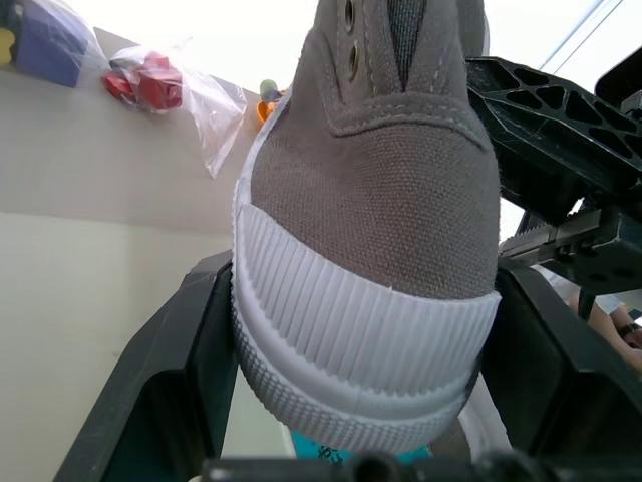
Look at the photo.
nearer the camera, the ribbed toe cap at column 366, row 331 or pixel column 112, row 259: the ribbed toe cap at column 366, row 331
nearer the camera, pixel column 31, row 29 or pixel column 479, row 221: pixel column 479, row 221
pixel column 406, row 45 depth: 7 cm
